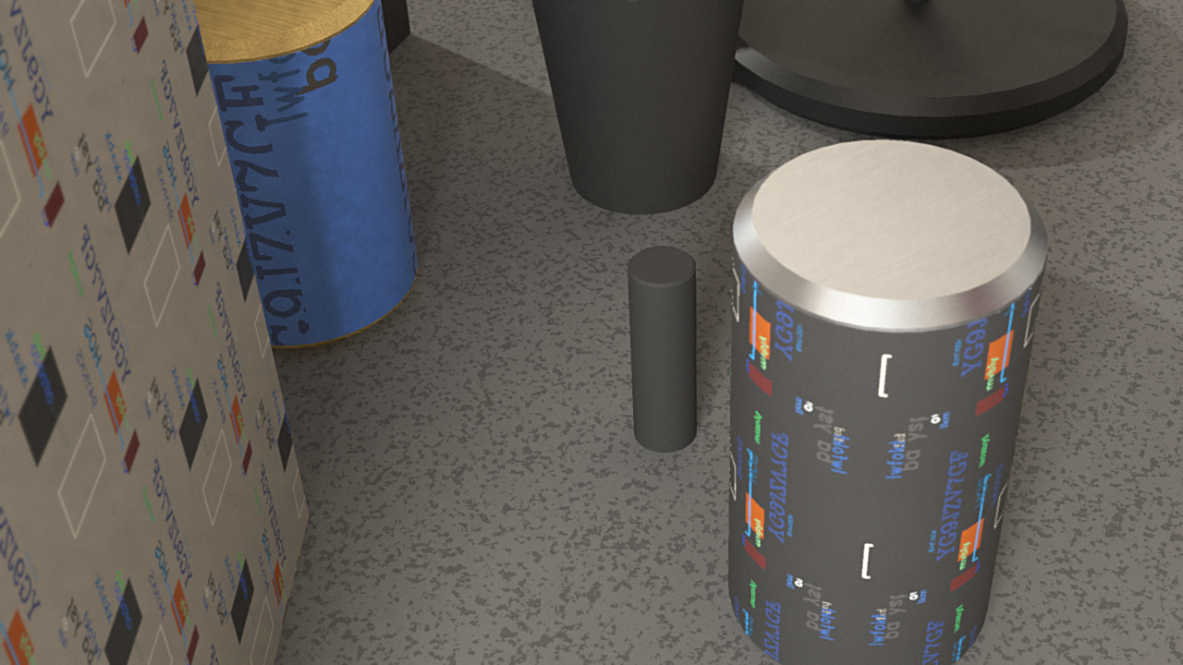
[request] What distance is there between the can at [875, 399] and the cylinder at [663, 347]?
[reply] 114 millimetres
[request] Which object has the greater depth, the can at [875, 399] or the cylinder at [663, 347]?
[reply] The cylinder
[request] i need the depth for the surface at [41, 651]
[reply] 262 millimetres
